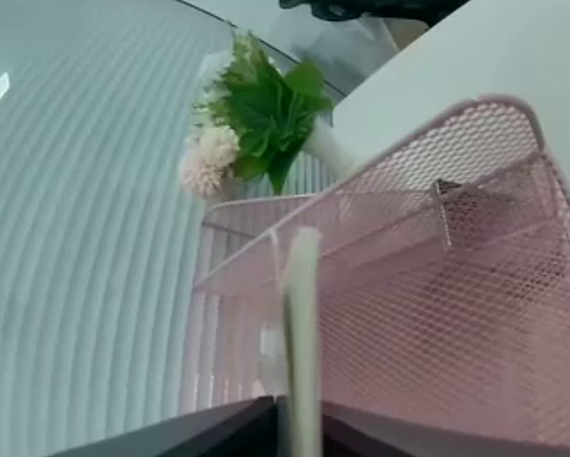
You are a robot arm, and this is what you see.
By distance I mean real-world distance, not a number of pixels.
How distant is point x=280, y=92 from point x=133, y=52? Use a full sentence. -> A straight line from point x=133, y=52 to point x=280, y=92 would be 35.0 cm long.
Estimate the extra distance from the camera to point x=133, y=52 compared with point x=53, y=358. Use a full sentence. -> The depth gap between point x=53, y=358 and the farther point x=133, y=52 is 21.6 cm.
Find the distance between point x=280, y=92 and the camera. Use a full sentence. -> Point x=280, y=92 has a depth from the camera of 30.3 cm.
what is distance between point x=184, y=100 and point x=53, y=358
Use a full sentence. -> The distance separating point x=184, y=100 and point x=53, y=358 is roughly 44.7 cm.
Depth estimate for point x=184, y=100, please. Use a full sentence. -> The range from the camera to point x=184, y=100 is 45.3 cm.
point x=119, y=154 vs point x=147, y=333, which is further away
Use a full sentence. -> Of point x=119, y=154 and point x=147, y=333, the camera is farther from point x=119, y=154.
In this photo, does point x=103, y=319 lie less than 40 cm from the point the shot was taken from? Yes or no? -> Yes.
